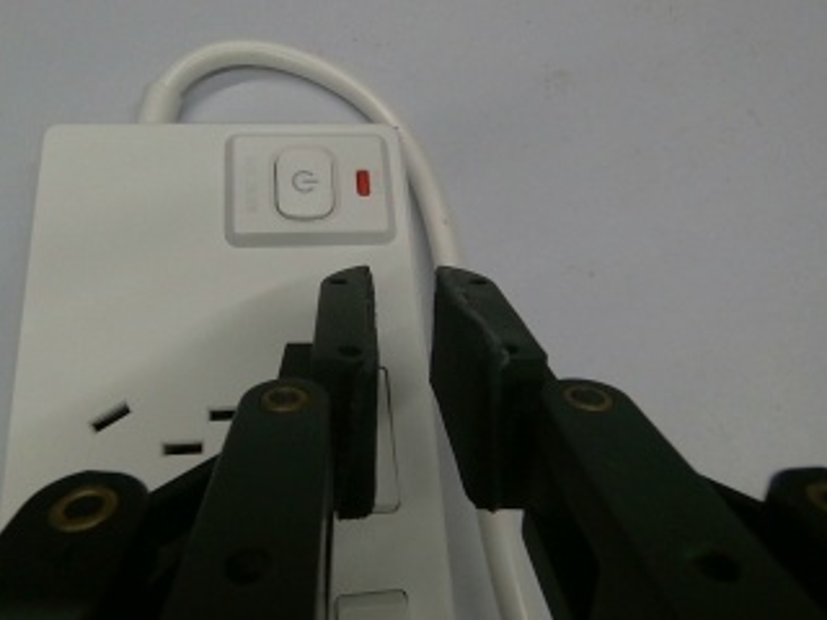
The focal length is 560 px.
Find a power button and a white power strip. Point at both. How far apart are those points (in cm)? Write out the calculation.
Power button: at (306, 161), depth ≈ 13.1 cm
White power strip: at (202, 218), depth ≈ 12.7 cm
Difference across the image ≈ 2.7 cm
Depth difference = 13.1 - 12.7 = 0.4 cm
Straight-line distance = sqrt(difference across the image^2 + depth difference^2) = sqrt(2.7^2 + 0.4^2) = 2.7 cm
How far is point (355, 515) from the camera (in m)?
0.08
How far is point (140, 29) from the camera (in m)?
0.17
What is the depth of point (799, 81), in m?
0.19
